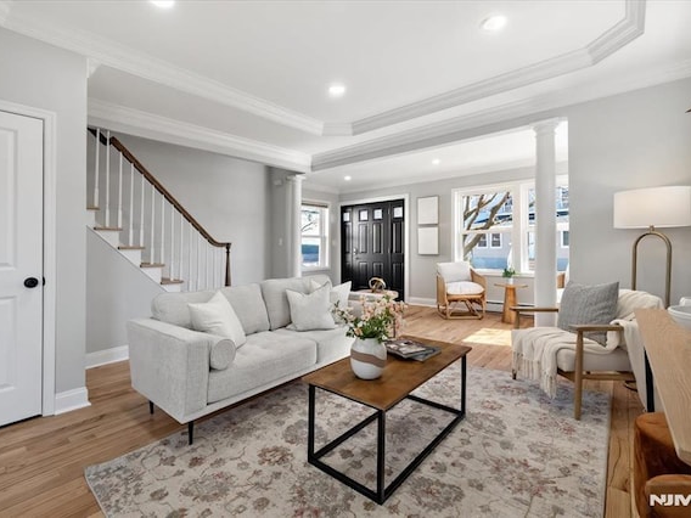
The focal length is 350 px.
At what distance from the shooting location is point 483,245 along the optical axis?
642 cm

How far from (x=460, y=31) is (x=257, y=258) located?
4.51 metres

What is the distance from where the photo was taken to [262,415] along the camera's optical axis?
2370 mm

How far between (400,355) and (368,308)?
0.44 m

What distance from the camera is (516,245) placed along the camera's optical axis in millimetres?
5993

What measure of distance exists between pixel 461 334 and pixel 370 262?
332 cm

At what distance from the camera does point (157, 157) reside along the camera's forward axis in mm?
4609

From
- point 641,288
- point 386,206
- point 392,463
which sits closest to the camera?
point 392,463

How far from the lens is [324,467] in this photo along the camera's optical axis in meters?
1.79

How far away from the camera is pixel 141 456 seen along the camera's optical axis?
1887 mm

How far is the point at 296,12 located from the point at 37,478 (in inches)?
119

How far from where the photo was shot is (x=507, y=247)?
6.15 meters

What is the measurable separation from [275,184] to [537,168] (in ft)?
13.4

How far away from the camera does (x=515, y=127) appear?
3645 millimetres

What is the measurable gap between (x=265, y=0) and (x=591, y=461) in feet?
10.6

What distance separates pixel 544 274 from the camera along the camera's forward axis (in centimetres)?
350

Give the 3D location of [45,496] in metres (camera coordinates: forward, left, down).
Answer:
(1.60, 1.39, 1.10)

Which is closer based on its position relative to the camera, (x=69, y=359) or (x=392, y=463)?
(x=392, y=463)

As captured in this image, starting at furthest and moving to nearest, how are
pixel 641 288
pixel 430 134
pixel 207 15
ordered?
1. pixel 430 134
2. pixel 641 288
3. pixel 207 15

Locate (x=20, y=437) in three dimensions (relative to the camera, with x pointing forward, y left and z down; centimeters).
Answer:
(209, 198, 108)

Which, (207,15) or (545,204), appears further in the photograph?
(545,204)

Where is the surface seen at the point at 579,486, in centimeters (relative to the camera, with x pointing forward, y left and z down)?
(170, -110, 107)
